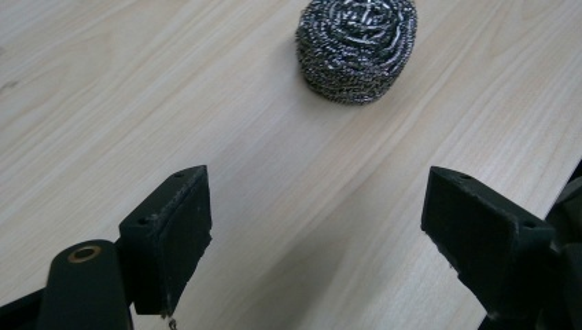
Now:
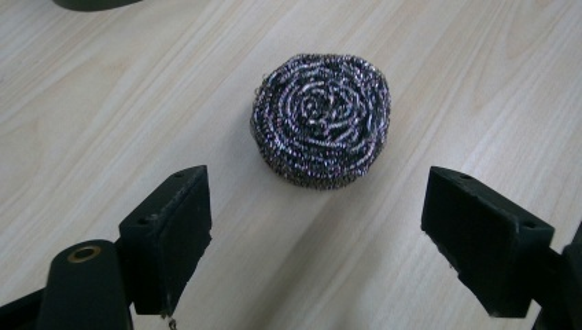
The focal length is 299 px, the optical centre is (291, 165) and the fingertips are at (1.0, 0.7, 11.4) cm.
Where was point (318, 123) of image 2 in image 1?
[356, 25]
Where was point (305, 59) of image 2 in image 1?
out of view
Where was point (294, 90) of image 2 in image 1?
[337, 2]
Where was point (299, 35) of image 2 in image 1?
out of view
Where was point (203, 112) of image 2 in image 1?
[252, 37]
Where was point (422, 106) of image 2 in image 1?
[442, 50]
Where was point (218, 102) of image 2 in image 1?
[266, 30]
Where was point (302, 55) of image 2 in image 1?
out of view
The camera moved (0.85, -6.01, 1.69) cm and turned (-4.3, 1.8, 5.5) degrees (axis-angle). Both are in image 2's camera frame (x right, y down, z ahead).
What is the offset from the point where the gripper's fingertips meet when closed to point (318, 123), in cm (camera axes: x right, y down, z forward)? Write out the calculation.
Same point in image 1: (356, 25)
Lens distortion: small
With the camera's turn undone = (356, 25) rotated by (4.3, -1.8, -5.5) degrees = (333, -8)
Disparity in y = -8 - 123 = -131 px
Pixels from centre = -8 - 165 = -173 px
Depth = (focal length * move down - pixels from centre * move ahead) / disparity = (299 * (-6.01) - (-173) * 1.69) / (-131) = (-1796.99 - (-292.37)) / (-131) = -1504.62 / (-131) = 11.5 cm
Right of the camera = (x - centre x) * depth / focal length = (318 - 291) * 11.5 / 299 = 1.0 cm
Down from the camera = (y - centre y) * depth / focal length = (123 - 165) * 11.5 / 299 = -1.6 cm
From the fingertips = (right, down, depth) - fingertips = (1.0, -1.6, 11.5) - (1.0, 0.7, 11.4) = (0.0, -2.3, 0.1) cm
Between the fingers? no
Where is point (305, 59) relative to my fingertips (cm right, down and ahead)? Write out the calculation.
Same point in image 1: out of view, so can't triangulate
Depth by eye ~ 12.5 cm
Right of the camera = (x - centre x) * depth / focal length = (305 - 291) * 12.5 / 299 = 0.6 cm
Down from the camera = (y - centre y) * depth / focal length = (59 - 165) * 12.5 / 299 = -4.4 cm
From the fingertips = (right, down, depth) - fingertips = (0.6, -4.4, 12.5) - (1.0, 0.7, 11.4) = (-0.4, -5.1, 1.1) cm
Between the fingers? no
